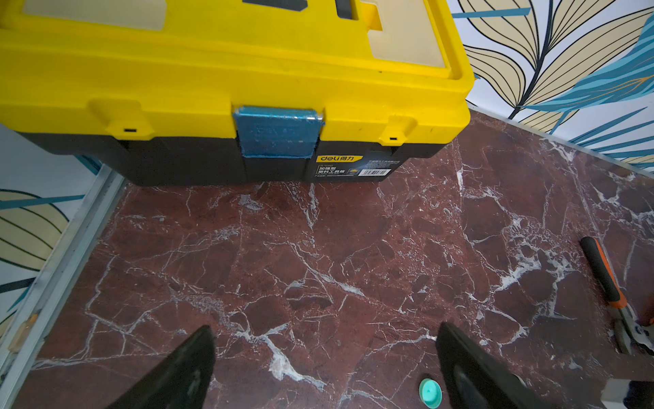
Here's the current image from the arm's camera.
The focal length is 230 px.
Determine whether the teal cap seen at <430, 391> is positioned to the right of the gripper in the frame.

Yes.

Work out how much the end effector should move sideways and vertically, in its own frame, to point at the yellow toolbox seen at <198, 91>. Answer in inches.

Left: 3.4 inches, then up: 3.2 inches.

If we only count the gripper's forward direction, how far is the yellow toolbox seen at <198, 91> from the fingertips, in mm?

106 millimeters.

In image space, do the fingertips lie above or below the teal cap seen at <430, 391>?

Above.

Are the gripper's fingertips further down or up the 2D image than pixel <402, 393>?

Up.

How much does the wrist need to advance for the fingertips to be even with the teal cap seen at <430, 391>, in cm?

9.0 centimeters.

